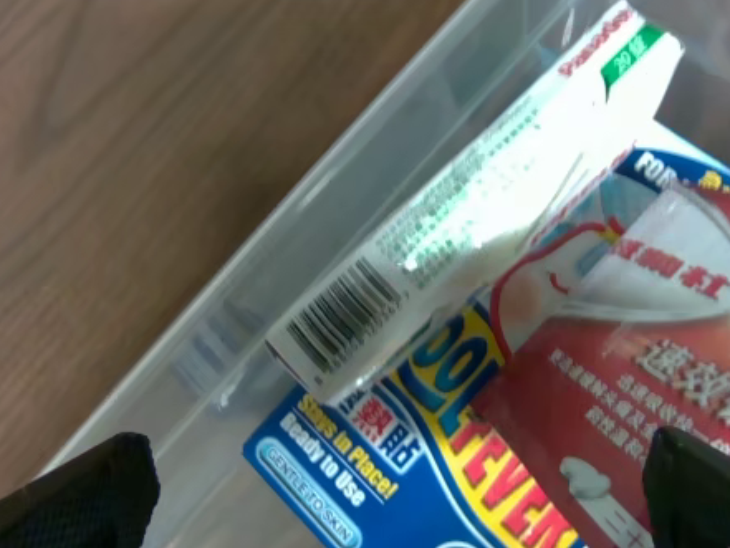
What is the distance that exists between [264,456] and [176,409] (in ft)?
0.199

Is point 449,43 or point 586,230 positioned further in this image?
point 586,230

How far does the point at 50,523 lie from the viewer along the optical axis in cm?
7.0

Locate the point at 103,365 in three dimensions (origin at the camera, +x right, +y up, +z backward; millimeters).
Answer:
(-114, -40, -239)

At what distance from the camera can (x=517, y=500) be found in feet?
0.530

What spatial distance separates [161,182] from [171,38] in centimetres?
7.3

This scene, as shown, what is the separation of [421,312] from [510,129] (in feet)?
0.161

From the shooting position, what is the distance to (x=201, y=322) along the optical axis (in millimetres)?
129

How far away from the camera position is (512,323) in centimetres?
17.1

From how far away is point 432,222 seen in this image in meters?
0.128

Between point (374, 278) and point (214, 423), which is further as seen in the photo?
point (214, 423)

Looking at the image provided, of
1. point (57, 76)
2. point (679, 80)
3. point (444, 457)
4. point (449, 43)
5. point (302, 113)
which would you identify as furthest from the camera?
point (57, 76)

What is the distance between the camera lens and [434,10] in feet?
0.761

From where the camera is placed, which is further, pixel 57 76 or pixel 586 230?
pixel 57 76

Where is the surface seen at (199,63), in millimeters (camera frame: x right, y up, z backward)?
(-78, 99, -255)

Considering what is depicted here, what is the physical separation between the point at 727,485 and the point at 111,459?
0.090m

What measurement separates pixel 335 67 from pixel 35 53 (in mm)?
162

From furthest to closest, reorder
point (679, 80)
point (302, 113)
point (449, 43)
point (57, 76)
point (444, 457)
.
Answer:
1. point (57, 76)
2. point (302, 113)
3. point (679, 80)
4. point (444, 457)
5. point (449, 43)

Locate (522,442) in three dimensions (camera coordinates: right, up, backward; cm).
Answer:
(3.7, -4.0, -12.5)

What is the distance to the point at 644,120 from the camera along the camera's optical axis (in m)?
0.135

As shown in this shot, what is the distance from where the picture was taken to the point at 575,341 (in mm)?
129

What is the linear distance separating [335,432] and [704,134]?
175mm

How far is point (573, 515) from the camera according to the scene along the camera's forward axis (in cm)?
11.0
